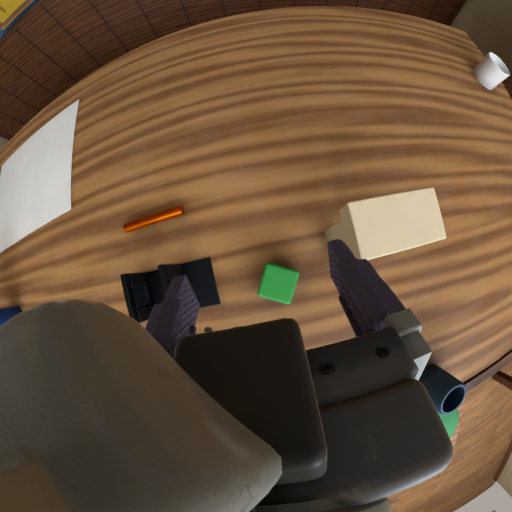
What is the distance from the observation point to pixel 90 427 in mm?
14

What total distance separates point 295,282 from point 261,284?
4.7cm

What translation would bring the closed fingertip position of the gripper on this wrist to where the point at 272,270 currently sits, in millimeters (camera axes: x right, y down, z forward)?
(21, 7, 169)

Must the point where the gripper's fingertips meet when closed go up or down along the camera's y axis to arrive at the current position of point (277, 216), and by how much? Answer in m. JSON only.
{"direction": "up", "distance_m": 0.077}

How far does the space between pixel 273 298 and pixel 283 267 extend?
0.149ft

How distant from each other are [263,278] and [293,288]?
4.4 centimetres

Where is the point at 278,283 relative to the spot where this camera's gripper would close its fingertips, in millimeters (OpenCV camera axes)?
(29, 25, 168)

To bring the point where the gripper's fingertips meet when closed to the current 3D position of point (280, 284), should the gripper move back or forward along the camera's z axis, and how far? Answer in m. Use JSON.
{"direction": "forward", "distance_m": 0.168}

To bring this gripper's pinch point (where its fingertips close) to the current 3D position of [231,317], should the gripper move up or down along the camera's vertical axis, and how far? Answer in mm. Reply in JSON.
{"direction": "down", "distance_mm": 88}

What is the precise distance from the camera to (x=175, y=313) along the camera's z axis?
0.398ft

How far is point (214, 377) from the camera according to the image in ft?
0.143

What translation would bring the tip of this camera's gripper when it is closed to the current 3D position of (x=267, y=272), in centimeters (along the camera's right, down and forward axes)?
(1.4, 1.0, 17.0)

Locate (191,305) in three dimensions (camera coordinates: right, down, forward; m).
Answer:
(-0.043, 0.033, 0.152)

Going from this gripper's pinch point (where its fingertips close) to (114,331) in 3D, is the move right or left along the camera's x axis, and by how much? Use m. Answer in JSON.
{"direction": "left", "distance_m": 0.022}

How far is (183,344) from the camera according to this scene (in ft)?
0.176

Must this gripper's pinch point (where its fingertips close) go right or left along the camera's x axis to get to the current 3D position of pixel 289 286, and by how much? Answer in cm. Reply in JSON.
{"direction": "right", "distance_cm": 4.4}

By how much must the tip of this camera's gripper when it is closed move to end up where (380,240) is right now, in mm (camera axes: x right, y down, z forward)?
(121, -28, 56)

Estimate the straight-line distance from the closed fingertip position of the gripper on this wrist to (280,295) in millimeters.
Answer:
176

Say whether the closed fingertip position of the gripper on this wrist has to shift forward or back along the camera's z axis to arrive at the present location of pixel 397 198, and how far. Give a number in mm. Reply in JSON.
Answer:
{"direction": "forward", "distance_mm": 55}

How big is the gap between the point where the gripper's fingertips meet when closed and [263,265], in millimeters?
221
